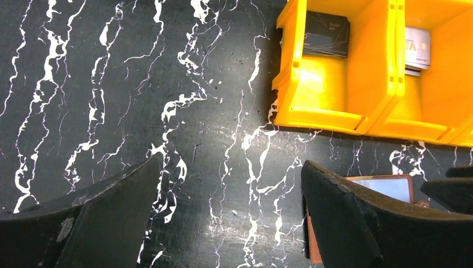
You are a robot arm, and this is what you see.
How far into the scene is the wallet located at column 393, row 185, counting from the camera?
It's about 0.322 m away.

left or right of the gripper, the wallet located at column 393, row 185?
I'm going with right.

